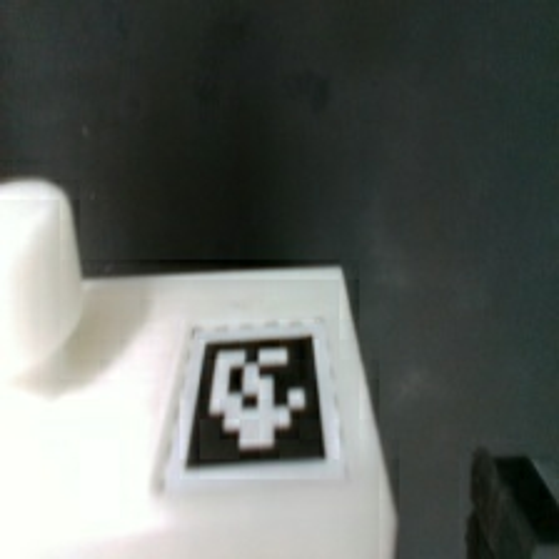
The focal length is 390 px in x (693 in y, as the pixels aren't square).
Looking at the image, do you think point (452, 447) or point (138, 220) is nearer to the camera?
point (138, 220)

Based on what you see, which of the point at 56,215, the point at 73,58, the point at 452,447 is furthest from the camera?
the point at 452,447

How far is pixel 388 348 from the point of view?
0.151m

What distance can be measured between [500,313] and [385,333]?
0.043 m

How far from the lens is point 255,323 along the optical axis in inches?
3.07

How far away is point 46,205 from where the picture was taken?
0.063 m

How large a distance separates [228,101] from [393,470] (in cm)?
10.9

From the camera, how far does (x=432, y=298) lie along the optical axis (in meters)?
0.146

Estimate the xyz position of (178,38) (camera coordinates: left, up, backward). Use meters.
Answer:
(0.032, 0.041, -0.121)

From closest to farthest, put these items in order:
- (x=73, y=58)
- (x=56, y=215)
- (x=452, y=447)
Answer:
(x=56, y=215)
(x=73, y=58)
(x=452, y=447)

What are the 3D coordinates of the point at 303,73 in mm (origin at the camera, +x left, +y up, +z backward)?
(-6, 36, -124)

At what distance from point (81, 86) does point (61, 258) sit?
2.89 inches

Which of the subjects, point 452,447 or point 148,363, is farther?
point 452,447

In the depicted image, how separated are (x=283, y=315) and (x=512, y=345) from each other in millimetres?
115

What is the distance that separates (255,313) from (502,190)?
0.101 metres

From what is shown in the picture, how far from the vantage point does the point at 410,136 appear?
130mm

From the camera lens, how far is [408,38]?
0.402 feet

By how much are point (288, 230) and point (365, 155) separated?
3.0cm

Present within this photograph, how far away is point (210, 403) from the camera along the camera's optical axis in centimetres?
6.5

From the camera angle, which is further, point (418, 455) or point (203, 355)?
point (418, 455)

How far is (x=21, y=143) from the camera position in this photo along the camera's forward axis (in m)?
0.128

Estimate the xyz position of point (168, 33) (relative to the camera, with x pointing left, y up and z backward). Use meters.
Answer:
(0.035, 0.041, -0.120)

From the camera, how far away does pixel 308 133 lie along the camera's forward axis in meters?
0.129
